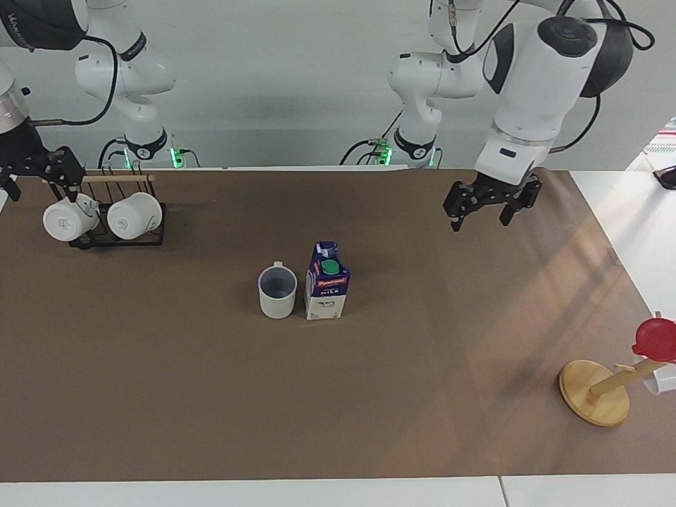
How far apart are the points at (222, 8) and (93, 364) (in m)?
1.23
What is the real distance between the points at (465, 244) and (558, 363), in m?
0.34
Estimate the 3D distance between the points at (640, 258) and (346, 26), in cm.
116.0
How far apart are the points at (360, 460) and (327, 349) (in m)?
0.23
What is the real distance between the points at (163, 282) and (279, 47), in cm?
104.2
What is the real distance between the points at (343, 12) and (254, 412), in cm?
134.5
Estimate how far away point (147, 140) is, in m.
1.25
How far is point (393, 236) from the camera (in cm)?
111.3
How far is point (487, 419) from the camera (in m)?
0.85
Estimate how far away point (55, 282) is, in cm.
101.6
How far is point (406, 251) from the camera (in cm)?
109.0
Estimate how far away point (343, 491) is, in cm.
77.4
